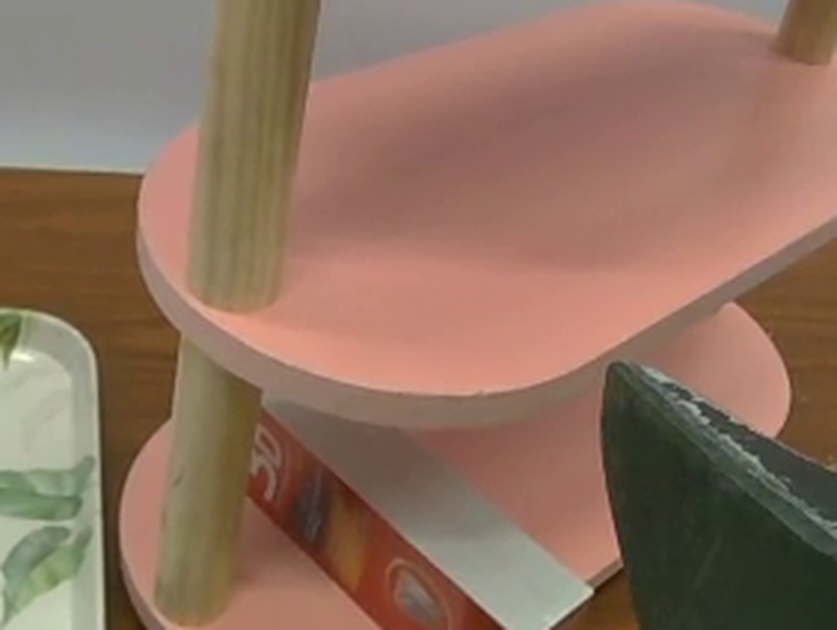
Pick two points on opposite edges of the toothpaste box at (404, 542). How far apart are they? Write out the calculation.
Real size: about 6.6 cm
Opposite edges: (354, 595), (465, 480)
Apparent size = sqrt((465 - 354)^2 + (595 - 480)^2) = 160 px
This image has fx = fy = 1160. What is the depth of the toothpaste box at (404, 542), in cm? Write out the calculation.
Distance from the camera = focal length * real size / apparent size = 1160 * 6.6 / 160 = 47.9 cm
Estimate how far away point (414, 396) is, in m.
0.344
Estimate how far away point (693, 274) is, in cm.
41.0
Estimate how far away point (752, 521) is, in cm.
9.9
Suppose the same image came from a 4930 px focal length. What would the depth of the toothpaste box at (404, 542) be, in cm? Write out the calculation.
Distance from the camera = focal length * real size / apparent size = 4930 * 6.6 / 160 = 203.4 cm
